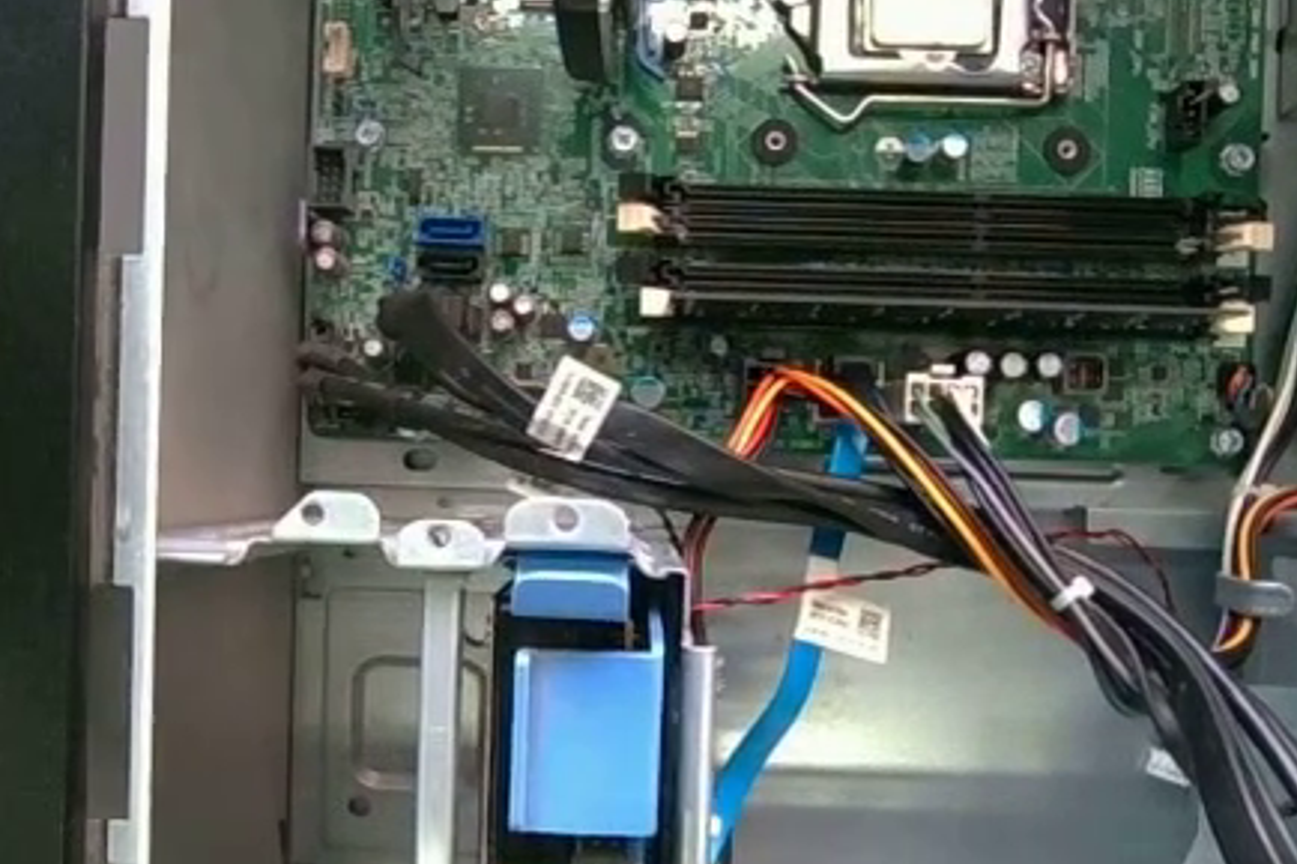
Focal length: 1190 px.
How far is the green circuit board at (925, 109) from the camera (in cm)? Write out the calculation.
Real size ≈ 24.3 cm
Edge pixels: (318, 90), (1259, 120)
Apparent size = sqrt((1259 - 318)^2 + (120 - 90)^2) = 941 px
Depth = focal length * real size / apparent size = 1190 * 24.3 / 941 = 30.7 cm
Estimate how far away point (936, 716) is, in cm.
32.5
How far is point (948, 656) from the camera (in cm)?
32.5
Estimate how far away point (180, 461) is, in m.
0.227
